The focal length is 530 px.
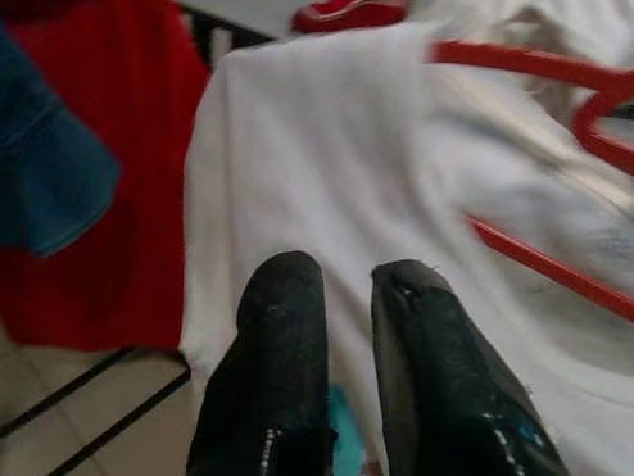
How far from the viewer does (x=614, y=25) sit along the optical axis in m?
0.351

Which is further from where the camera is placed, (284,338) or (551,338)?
(551,338)

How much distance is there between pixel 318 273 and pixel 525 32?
1.245 ft

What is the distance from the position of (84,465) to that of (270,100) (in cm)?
86.8

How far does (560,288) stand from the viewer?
158 millimetres

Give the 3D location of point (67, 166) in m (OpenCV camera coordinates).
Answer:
(-0.255, -0.073, 0.525)

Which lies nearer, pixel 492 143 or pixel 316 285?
pixel 316 285

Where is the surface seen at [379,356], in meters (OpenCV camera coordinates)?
(0.010, 0.020, 0.088)

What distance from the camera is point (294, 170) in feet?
0.536

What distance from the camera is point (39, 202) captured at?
0.521 m

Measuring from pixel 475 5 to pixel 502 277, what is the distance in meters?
0.357

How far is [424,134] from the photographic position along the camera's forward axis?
153mm

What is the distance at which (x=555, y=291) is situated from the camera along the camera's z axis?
0.157 m

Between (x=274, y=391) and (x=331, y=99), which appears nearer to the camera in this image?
(x=274, y=391)

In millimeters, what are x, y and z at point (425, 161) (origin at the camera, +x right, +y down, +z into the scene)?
(31, -22, 152)

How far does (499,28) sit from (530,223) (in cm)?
31.1

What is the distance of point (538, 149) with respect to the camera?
159mm

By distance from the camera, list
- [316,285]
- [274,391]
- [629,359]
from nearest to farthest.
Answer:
[274,391] < [316,285] < [629,359]

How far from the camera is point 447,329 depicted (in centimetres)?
7.0

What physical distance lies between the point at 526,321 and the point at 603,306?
21 mm

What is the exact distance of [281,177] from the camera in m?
0.164

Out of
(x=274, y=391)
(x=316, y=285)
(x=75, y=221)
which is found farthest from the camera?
(x=75, y=221)

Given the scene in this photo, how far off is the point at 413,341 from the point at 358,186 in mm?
93
